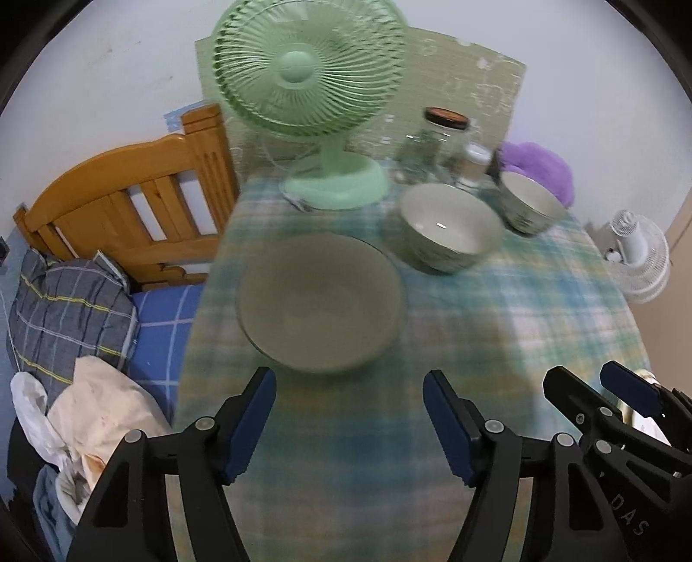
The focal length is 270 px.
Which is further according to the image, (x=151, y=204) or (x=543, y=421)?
(x=151, y=204)

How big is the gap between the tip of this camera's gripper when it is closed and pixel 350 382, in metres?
0.103

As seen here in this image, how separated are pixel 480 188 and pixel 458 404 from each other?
1.577 feet

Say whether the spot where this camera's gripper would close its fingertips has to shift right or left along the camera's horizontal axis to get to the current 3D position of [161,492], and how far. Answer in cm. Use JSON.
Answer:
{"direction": "left", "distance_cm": 6.0}

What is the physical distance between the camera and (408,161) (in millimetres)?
358

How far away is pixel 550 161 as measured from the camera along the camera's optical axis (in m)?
0.366

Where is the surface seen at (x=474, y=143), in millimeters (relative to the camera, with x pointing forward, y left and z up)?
(398, -239, 301)

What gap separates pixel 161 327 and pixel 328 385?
56.1 cm

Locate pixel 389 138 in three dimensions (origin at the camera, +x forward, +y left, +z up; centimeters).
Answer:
(43.1, -7.7, 31.0)

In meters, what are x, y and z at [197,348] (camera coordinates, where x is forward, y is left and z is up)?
(0.236, 0.153, -0.047)

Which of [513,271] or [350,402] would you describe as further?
[513,271]

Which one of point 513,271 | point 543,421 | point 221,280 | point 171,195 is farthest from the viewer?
point 171,195

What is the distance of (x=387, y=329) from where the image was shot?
0.599 feet

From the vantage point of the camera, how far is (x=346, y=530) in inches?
6.03

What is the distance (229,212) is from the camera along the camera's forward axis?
0.505 m

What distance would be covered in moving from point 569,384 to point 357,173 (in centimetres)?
39.3

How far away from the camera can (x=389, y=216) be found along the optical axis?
1.173 feet

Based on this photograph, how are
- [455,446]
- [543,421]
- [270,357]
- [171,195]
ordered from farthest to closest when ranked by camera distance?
[171,195] → [543,421] → [270,357] → [455,446]

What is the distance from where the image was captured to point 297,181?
1.219 ft

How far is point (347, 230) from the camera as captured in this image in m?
0.337

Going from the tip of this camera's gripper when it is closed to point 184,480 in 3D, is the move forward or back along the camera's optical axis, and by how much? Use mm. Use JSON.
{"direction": "back", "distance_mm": 84}

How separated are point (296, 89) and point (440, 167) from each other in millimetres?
245

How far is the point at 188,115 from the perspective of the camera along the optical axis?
0.312 meters

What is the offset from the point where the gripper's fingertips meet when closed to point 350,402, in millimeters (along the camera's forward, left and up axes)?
(86, -2, -51)

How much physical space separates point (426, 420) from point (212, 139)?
524mm

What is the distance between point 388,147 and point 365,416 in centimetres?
46.5
